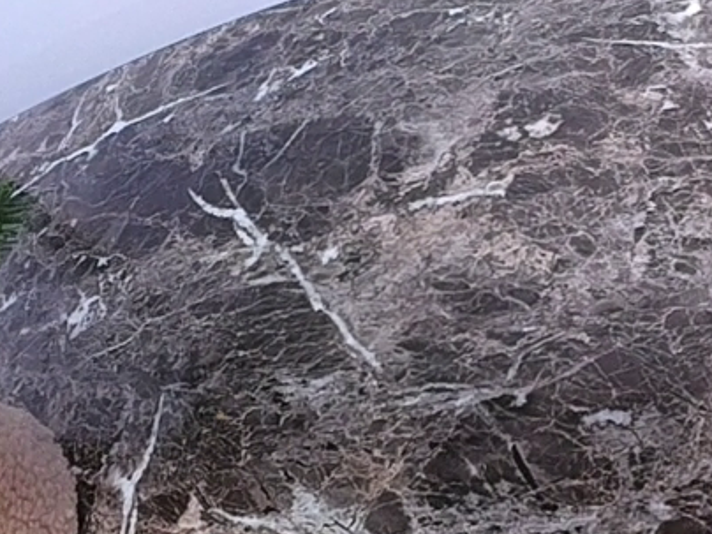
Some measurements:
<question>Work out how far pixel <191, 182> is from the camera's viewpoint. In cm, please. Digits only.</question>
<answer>33.5</answer>
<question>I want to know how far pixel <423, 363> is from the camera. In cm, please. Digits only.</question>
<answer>21.8</answer>
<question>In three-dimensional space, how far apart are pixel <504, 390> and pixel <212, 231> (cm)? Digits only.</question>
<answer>17.4</answer>
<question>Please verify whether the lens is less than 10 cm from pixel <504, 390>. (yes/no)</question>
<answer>no</answer>
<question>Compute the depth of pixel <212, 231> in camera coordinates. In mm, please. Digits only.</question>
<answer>305</answer>
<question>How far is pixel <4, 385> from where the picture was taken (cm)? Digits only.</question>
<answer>32.3</answer>
